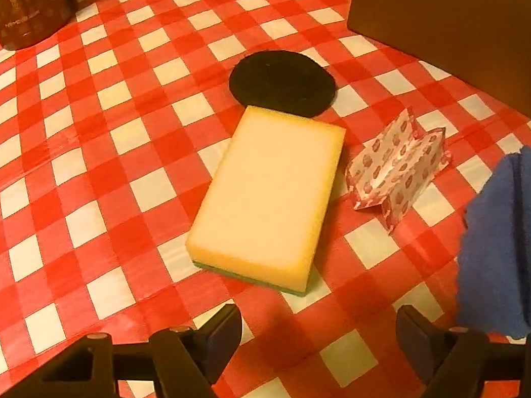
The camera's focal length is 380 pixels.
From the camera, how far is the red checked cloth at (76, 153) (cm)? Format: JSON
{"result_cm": 24.6}
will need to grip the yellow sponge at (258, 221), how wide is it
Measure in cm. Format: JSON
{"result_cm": 6.9}
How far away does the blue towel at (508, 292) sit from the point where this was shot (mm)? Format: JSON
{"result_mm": 223}
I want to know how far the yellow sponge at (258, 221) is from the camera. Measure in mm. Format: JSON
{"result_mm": 209}
